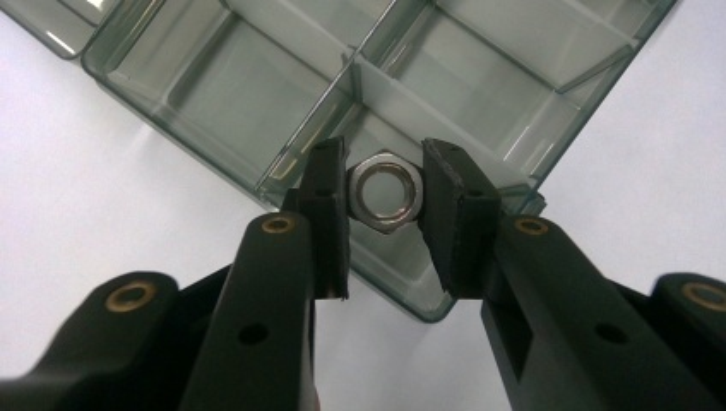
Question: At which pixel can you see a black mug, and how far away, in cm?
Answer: I can't tell, because I don't see any black mug.

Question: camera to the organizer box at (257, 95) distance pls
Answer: around 15.0 cm

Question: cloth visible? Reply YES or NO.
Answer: NO

